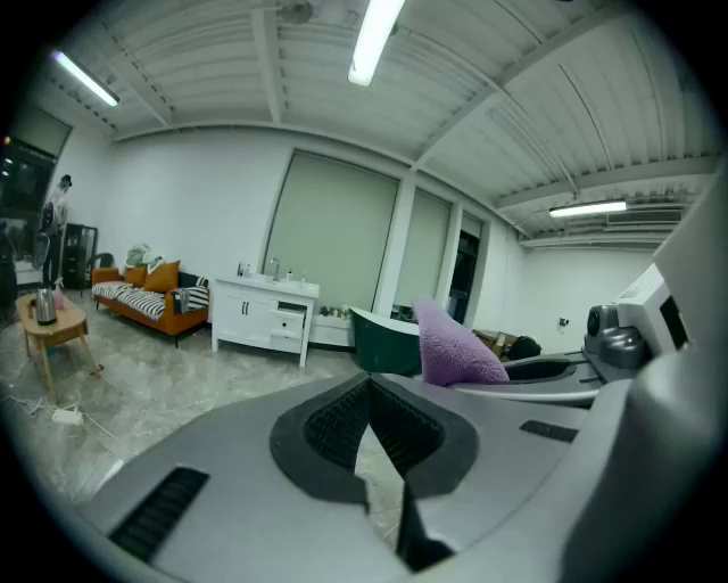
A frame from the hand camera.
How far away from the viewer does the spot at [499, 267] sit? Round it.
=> roughly 2.8 m
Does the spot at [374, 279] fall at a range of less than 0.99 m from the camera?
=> nope
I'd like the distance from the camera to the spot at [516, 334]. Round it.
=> roughly 3.2 m
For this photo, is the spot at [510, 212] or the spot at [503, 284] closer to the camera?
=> the spot at [510, 212]
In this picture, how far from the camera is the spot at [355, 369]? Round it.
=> roughly 1.8 m
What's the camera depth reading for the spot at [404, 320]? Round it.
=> roughly 2.5 m
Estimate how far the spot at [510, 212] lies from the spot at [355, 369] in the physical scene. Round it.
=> roughly 3.6 m
